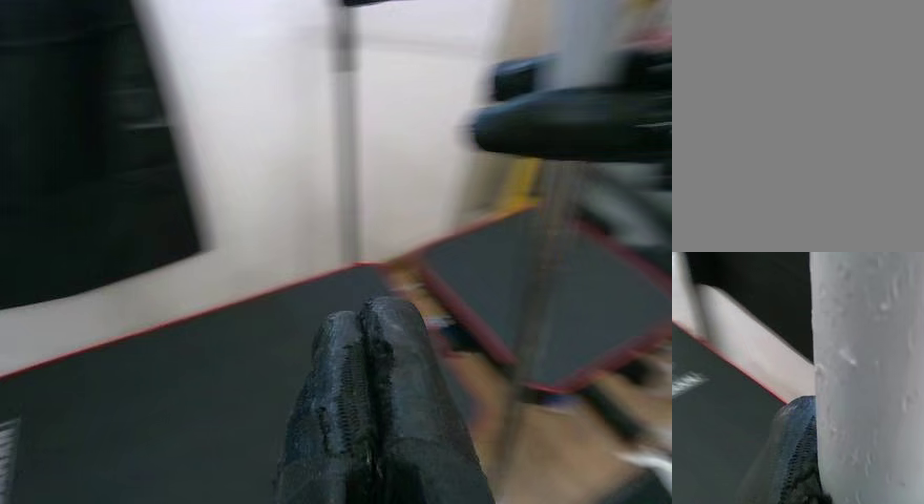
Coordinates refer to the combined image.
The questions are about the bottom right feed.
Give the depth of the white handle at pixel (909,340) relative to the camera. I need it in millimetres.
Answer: ~54 mm.
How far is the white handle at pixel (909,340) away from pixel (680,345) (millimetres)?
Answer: ~774 mm.
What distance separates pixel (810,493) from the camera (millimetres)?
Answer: ~61 mm.
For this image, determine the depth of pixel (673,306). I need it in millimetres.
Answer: ~909 mm.
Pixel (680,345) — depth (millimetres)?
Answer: ~774 mm.
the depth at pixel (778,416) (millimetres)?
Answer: ~79 mm.
